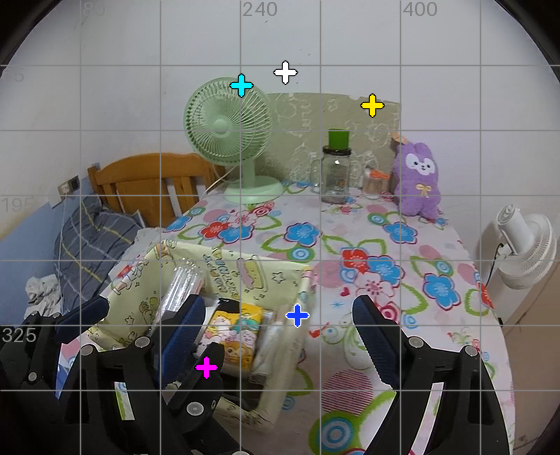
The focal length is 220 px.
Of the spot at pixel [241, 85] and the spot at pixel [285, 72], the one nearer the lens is the spot at pixel [241, 85].
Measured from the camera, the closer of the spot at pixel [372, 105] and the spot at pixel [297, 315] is the spot at pixel [297, 315].
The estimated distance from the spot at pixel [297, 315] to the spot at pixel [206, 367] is 9.4 centimetres.
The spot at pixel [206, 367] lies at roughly 8.6 centimetres from the camera.
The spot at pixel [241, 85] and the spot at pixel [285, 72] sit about 22.6 centimetres from each other.
